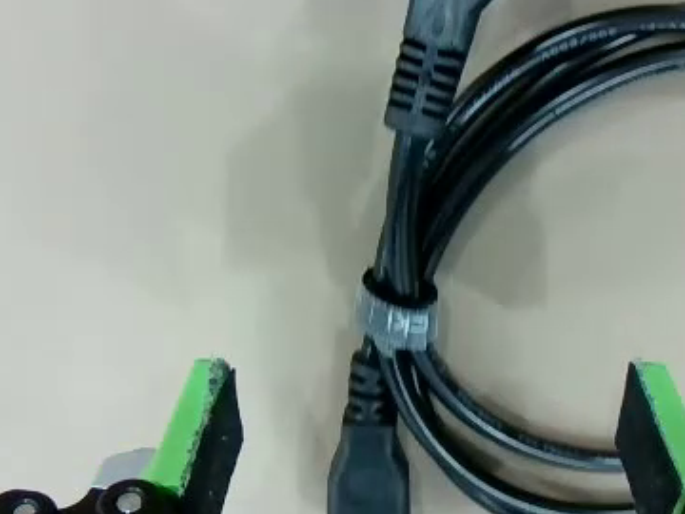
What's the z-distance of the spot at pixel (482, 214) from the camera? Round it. about 6 in
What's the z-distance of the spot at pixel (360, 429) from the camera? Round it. about 7 in
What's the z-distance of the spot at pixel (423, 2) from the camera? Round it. about 4 in
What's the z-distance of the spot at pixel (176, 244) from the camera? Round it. about 7 in
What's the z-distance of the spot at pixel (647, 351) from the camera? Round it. about 7 in
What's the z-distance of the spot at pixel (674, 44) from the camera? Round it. about 5 in
